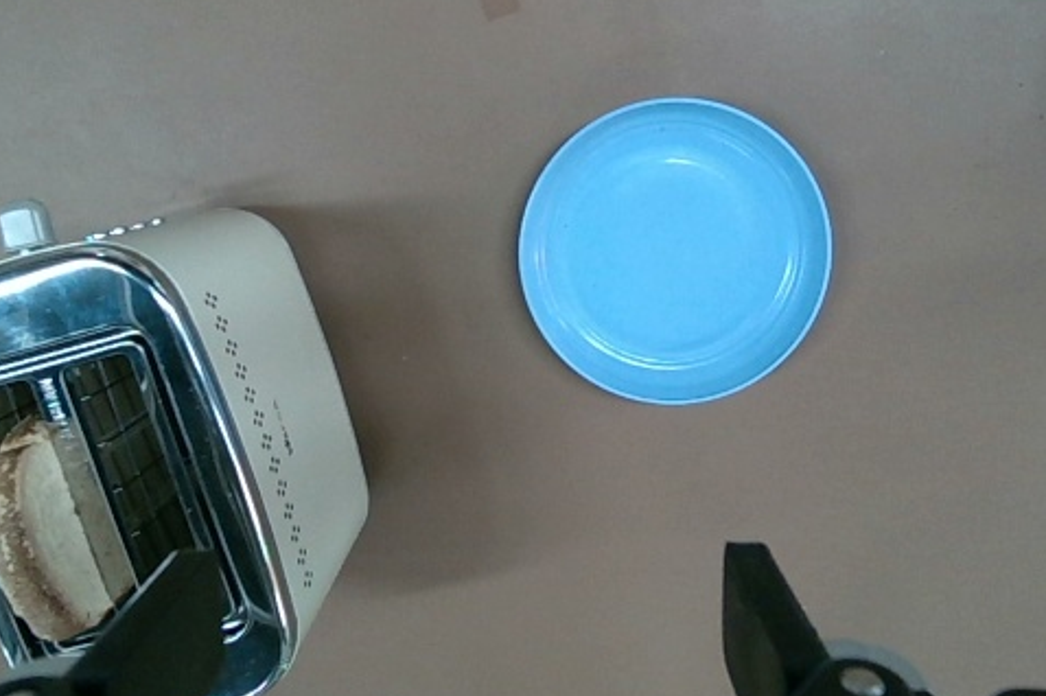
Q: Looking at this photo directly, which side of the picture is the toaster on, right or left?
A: Left.
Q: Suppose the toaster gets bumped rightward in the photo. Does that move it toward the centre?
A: Yes.
